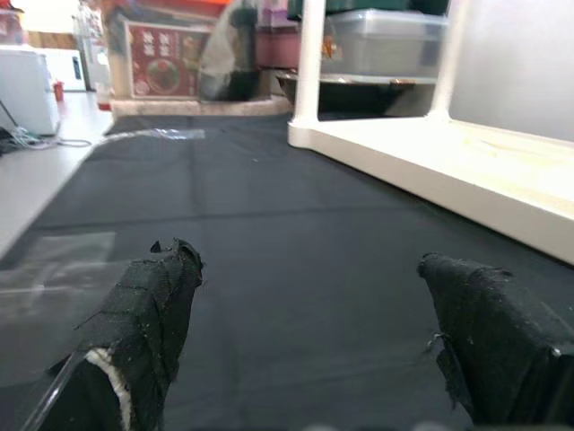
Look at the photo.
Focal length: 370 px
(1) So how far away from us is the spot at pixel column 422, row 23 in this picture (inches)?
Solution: I'd say 32.7 in.
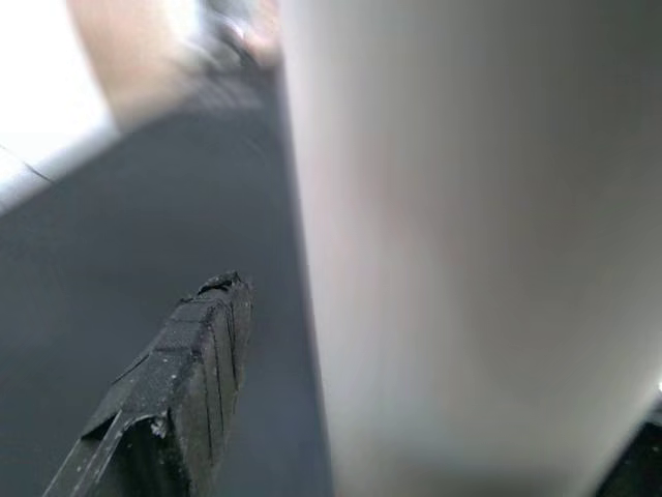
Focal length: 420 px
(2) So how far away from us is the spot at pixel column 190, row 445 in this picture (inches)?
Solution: I'd say 2.5 in.
